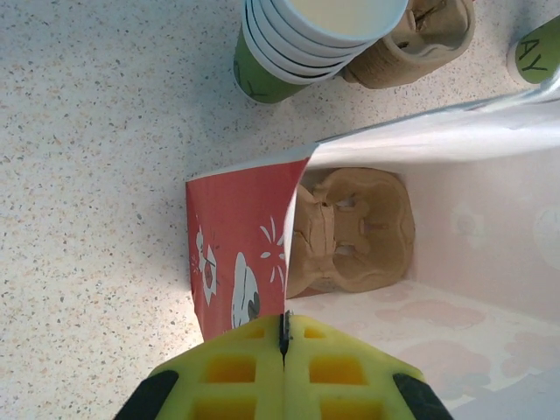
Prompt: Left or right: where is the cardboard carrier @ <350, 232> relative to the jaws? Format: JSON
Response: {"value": "right"}

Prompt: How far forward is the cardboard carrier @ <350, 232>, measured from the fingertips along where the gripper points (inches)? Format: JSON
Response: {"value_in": 9.7}

